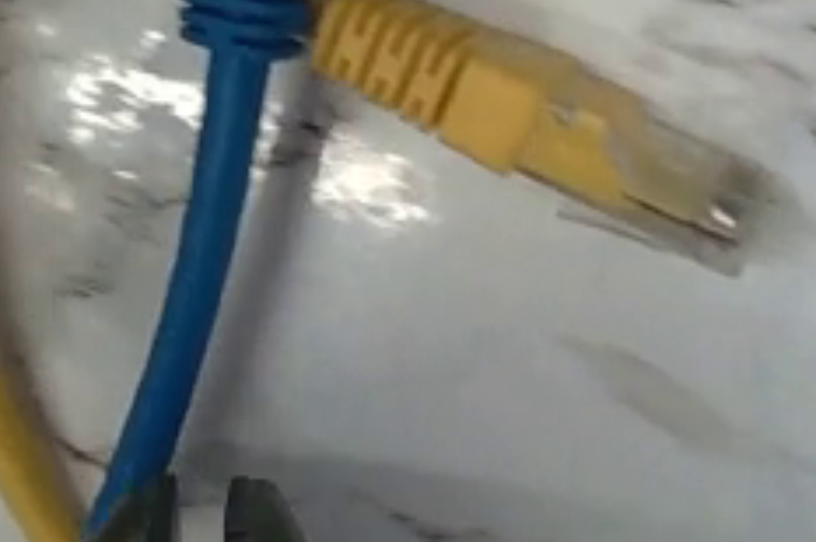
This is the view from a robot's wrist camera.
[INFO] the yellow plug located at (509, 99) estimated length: 0.045 metres
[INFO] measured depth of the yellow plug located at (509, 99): 0.121 metres
